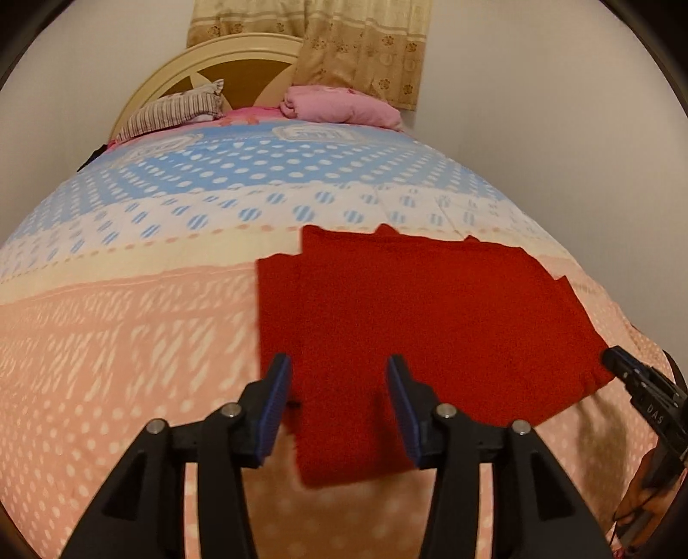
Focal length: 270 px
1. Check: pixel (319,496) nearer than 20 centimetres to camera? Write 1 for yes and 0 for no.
1
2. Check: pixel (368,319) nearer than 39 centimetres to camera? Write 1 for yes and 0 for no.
1
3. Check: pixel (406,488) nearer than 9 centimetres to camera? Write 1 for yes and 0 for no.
0
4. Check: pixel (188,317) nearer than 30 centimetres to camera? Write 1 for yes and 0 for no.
1
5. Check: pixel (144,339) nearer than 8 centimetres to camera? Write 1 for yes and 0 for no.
0
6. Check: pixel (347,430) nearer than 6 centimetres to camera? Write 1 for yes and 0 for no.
0
